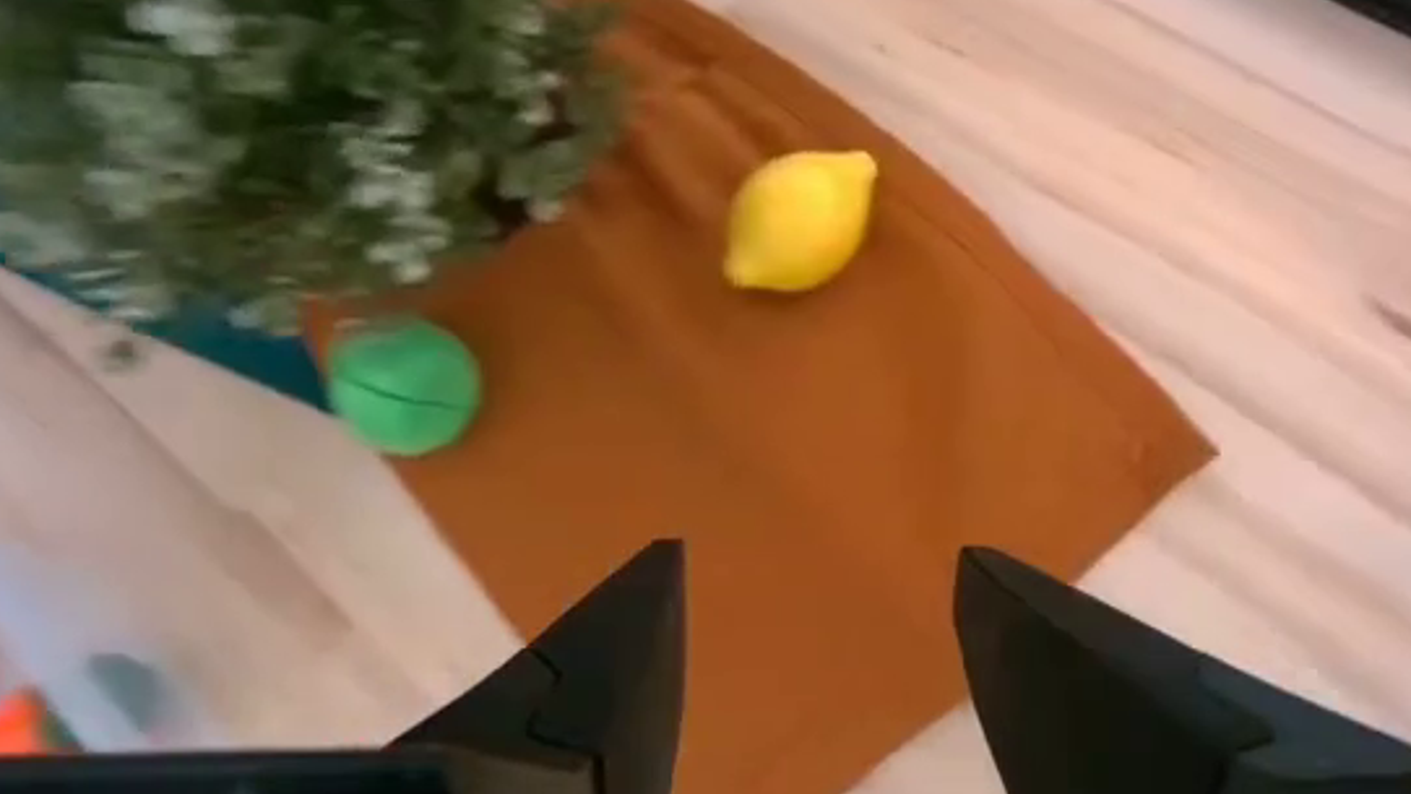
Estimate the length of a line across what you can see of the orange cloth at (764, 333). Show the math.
True size ≈ 22.5 cm
Edge pixels: (490, 597), (933, 171)
Size in pixels = √((933 − 490)² + (597 − 171)²) = 615 px
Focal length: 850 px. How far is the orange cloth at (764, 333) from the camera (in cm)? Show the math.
Distance = focal length × true size ÷ size in pixels = 850 × 22.5 ÷ 615 = 31.1 cm
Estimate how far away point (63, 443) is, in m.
0.371
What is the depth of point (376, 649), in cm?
32.9
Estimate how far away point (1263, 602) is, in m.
0.266
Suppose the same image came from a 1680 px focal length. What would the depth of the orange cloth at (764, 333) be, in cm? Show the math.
Distance = focal length × true size ÷ size in pixels = 1680 × 22.5 ÷ 615 = 61.5 cm
